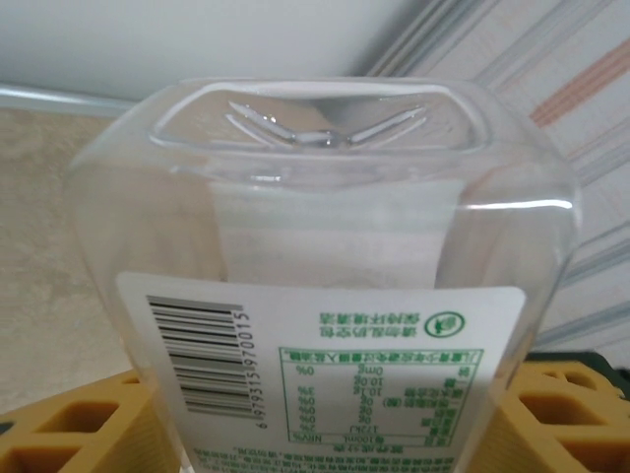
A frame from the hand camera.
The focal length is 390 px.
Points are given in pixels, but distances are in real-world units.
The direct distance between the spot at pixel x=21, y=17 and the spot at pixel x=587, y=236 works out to 0.80 metres.
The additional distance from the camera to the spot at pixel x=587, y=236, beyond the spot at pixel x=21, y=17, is 0.10 metres.
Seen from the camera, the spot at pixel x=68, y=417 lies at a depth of 0.07 metres.
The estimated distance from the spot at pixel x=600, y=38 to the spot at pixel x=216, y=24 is 0.54 metres.
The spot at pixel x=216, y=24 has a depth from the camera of 0.57 metres.
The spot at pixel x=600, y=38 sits 0.52 metres from the camera.
